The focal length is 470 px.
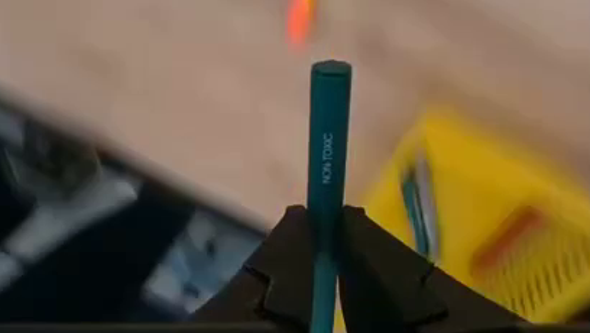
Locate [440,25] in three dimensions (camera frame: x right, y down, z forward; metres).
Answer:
(0.070, -0.068, 0.224)

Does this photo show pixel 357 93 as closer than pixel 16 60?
Yes

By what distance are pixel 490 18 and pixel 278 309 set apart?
0.659 ft

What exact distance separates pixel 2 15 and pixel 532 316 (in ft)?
1.187

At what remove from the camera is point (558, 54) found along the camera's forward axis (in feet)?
0.718

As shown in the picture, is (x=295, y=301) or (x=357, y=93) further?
(x=357, y=93)

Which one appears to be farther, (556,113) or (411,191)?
(411,191)

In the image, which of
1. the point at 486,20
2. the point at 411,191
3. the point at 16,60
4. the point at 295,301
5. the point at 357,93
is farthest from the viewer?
the point at 16,60

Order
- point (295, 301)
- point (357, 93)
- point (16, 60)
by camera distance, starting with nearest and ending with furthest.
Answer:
point (295, 301)
point (357, 93)
point (16, 60)

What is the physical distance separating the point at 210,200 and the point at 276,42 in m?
0.137

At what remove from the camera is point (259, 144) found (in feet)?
0.976

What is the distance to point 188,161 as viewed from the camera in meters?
0.322

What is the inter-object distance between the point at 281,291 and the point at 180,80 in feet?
0.778

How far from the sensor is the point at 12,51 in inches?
11.97

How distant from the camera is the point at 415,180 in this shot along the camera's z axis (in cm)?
27.4

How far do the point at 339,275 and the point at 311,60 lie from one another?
0.171 meters

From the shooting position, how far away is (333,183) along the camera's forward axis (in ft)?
0.319

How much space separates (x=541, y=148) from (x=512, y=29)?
0.069 metres

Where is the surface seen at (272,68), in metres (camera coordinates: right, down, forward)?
(-0.013, -0.055, 0.262)

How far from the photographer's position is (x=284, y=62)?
258 mm

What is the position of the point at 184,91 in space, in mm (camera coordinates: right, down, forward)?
(-69, -46, 287)

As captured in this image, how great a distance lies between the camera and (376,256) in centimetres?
8.1

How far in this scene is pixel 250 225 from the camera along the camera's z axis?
344 mm
